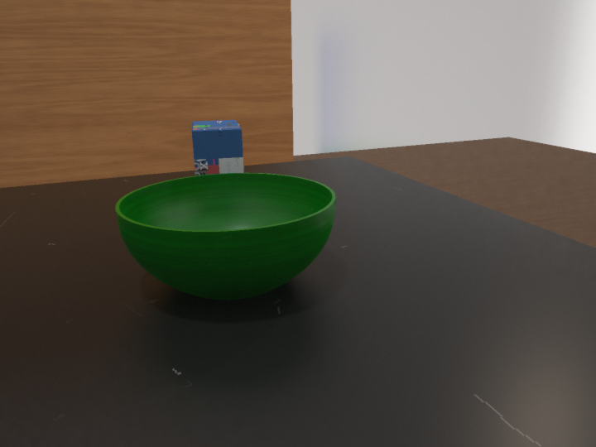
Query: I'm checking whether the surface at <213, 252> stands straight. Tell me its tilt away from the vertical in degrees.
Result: 7
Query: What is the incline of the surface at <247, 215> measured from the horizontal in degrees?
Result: 59
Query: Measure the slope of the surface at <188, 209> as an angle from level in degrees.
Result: 69
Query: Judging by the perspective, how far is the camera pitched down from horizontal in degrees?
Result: 18
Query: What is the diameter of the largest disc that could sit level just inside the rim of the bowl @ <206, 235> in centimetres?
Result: 10.7
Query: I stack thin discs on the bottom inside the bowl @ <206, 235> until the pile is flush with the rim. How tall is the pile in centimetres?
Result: 3.9
